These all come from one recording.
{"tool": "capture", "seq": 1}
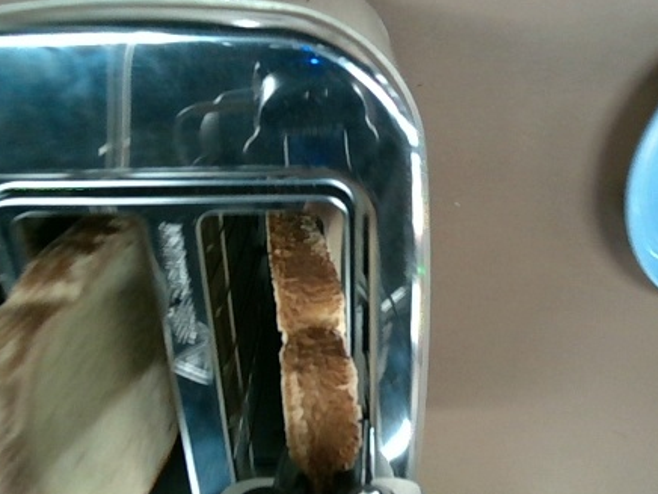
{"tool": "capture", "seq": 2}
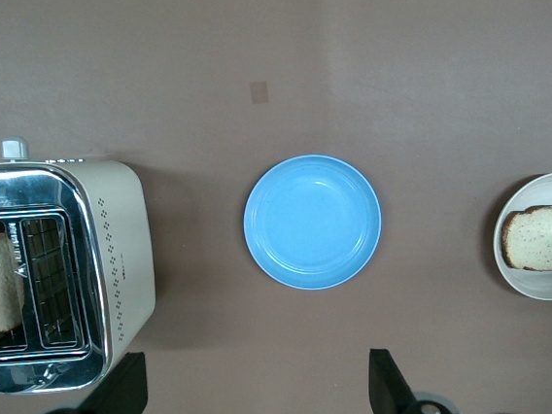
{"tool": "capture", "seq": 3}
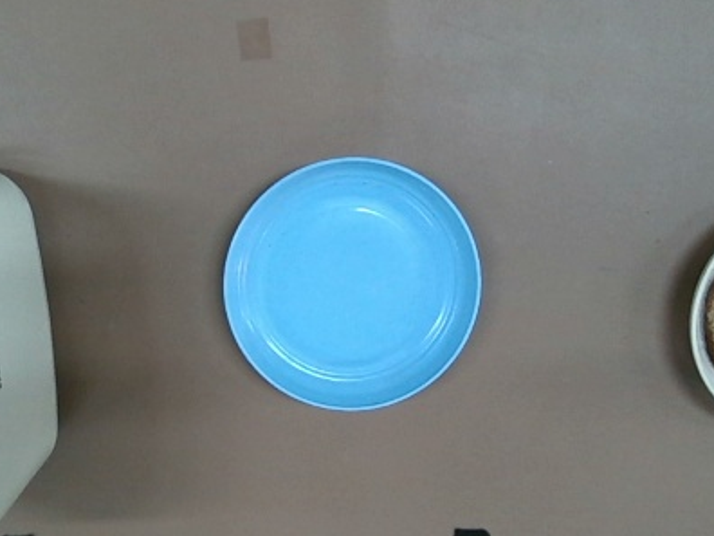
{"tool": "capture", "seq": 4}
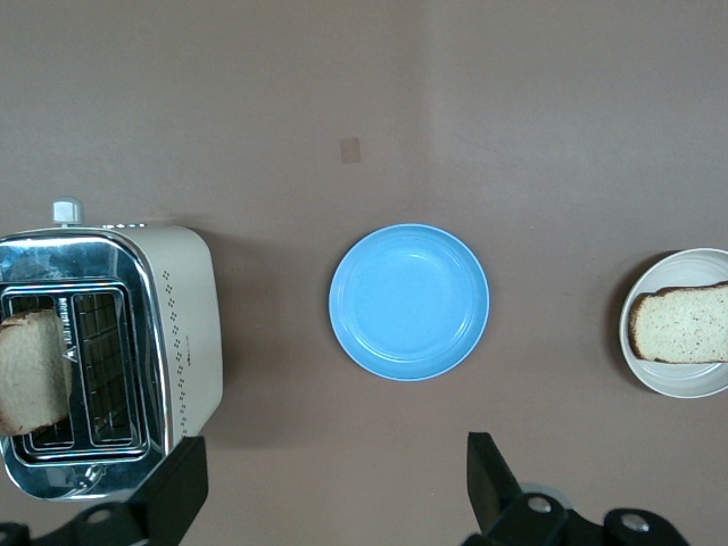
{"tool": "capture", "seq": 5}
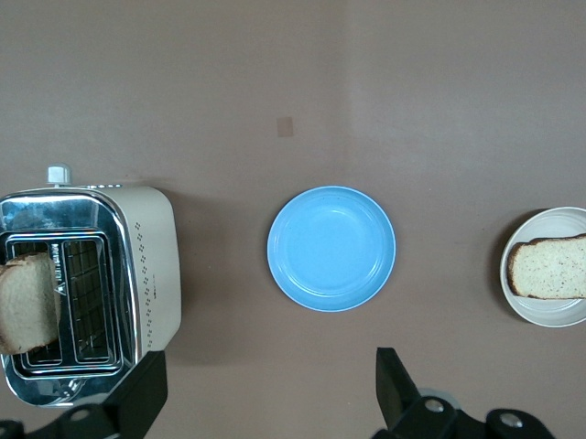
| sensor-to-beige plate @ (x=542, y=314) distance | 22.7 inches |
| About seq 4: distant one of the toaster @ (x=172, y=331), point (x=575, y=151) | point (x=575, y=151) |
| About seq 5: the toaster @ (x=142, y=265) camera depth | 16.0 inches |
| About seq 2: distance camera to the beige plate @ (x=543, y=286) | 22.3 inches |
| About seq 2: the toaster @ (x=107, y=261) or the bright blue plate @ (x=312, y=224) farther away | the bright blue plate |
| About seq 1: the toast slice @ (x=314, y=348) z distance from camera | 5.4 inches |
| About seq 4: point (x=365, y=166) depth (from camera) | 21.2 inches |
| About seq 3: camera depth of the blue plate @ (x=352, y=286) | 21.8 inches |
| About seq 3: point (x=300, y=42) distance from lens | 20.7 inches |
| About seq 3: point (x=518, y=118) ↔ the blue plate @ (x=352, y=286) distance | 7.2 inches |
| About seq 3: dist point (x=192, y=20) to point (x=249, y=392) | 11.5 inches |
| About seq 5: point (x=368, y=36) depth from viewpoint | 20.7 inches |
